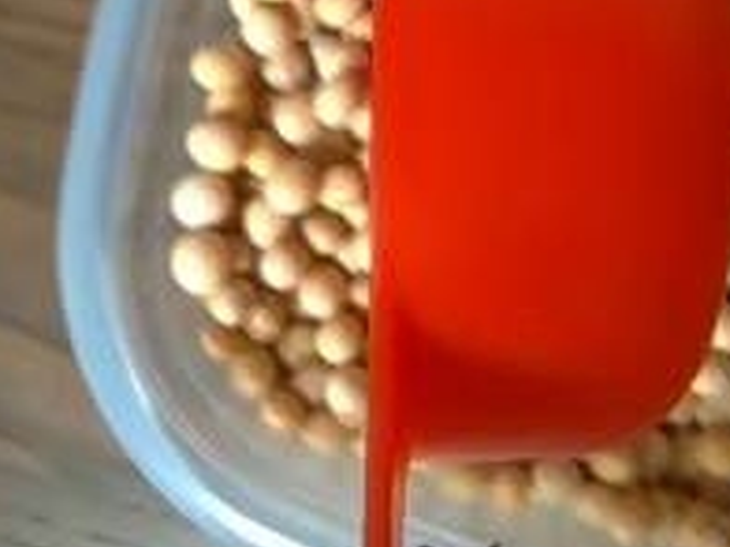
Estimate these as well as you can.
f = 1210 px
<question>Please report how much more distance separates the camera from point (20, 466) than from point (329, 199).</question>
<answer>Approx. 82mm</answer>
